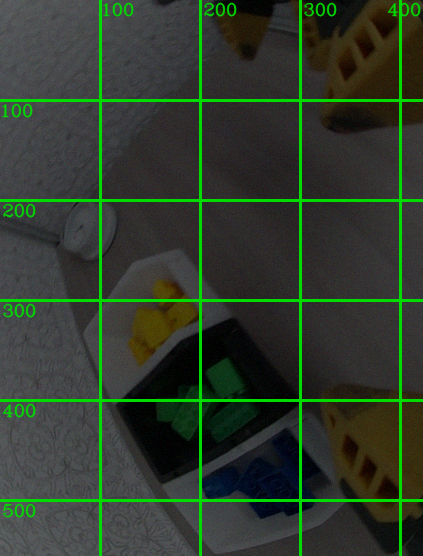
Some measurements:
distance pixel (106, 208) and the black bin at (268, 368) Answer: I'd say 0.408 meters.
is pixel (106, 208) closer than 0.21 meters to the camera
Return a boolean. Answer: False
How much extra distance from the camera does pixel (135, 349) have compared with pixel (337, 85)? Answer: 0.340 meters, approximately.
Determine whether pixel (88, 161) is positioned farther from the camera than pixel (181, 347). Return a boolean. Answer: True
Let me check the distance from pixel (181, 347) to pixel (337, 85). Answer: Around 0.262 meters, point to point.
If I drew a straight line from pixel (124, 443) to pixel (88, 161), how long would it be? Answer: 0.612 meters or so.
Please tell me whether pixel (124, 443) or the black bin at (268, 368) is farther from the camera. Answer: pixel (124, 443)
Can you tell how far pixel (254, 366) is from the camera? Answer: The depth is 0.275 meters.
